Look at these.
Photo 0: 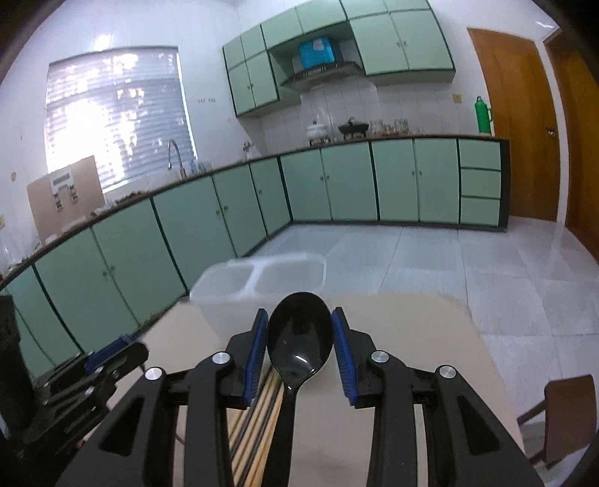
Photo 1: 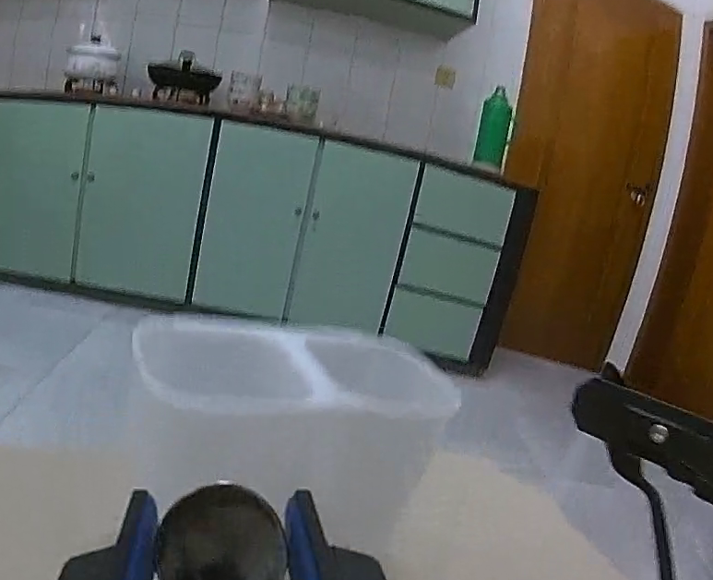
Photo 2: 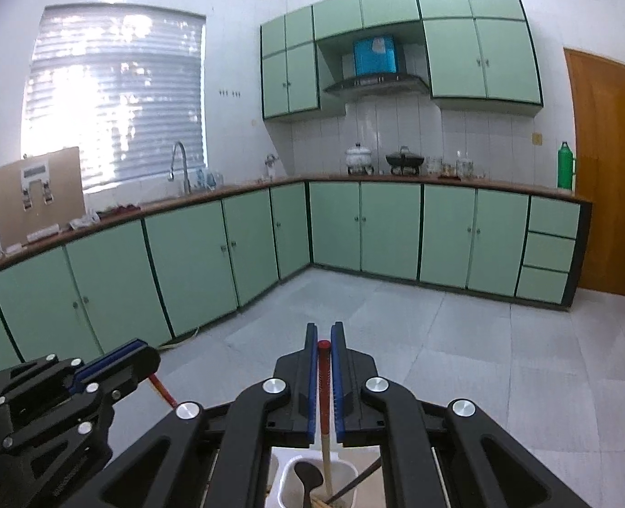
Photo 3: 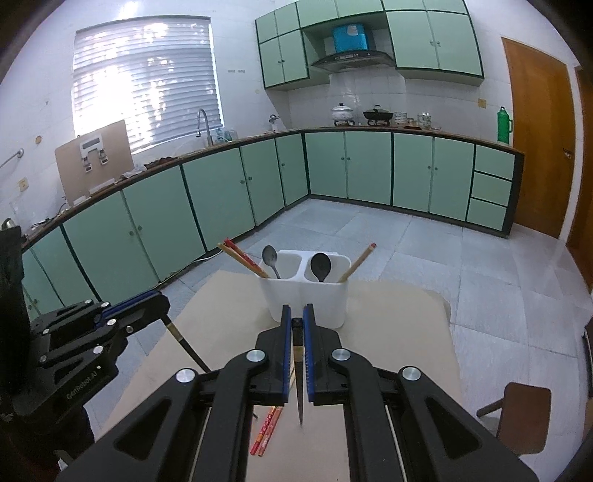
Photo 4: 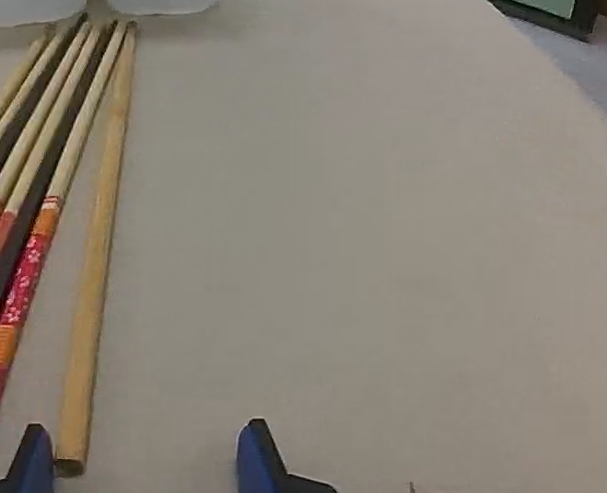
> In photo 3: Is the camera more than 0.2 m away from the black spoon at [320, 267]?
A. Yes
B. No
A
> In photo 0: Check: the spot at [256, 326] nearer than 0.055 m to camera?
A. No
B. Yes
A
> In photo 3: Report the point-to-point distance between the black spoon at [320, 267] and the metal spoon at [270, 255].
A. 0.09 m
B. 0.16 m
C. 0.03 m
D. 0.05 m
A
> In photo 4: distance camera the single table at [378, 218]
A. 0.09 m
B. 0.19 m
B
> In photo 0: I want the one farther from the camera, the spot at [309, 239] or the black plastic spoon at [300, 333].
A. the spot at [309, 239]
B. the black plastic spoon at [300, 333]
A
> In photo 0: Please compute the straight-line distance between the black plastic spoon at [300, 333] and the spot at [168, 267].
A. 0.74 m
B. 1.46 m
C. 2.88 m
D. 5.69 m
B
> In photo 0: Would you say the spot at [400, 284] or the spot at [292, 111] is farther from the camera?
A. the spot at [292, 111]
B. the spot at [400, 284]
A
